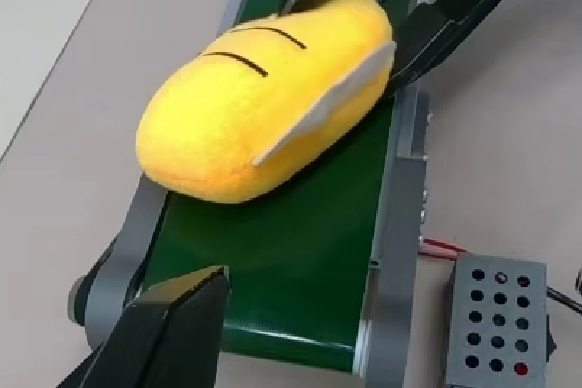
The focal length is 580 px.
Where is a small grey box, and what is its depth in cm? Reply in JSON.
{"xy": [497, 320], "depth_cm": 24.1}
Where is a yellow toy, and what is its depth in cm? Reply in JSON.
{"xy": [283, 86], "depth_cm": 19.0}
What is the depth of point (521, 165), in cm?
30.8
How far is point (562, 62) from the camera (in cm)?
34.5
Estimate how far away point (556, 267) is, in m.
0.280
